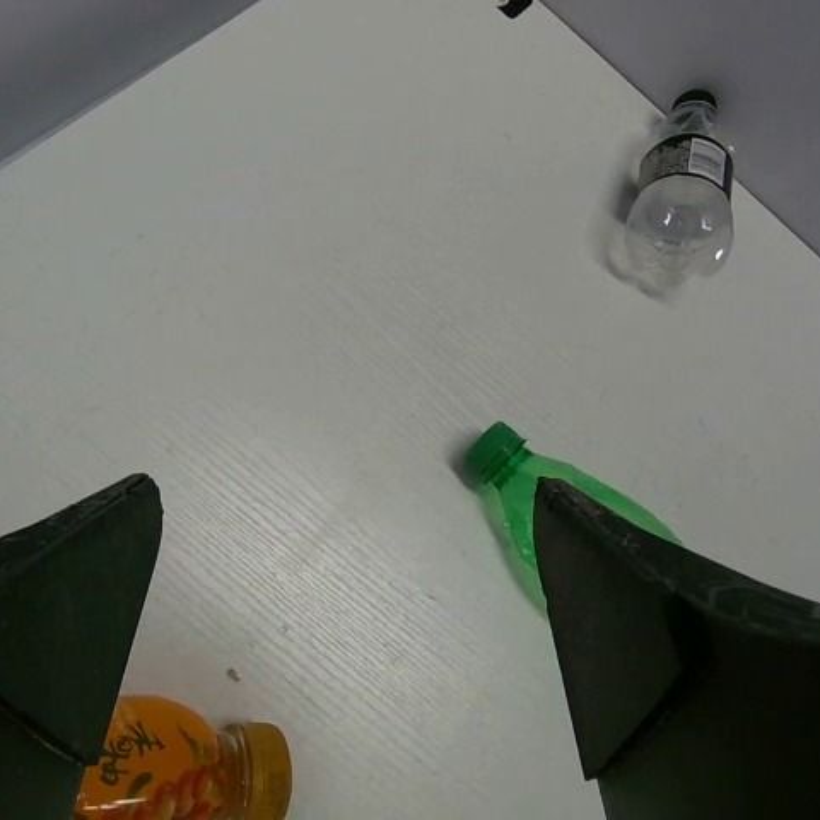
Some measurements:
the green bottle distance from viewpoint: 34.5 cm
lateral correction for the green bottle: Right
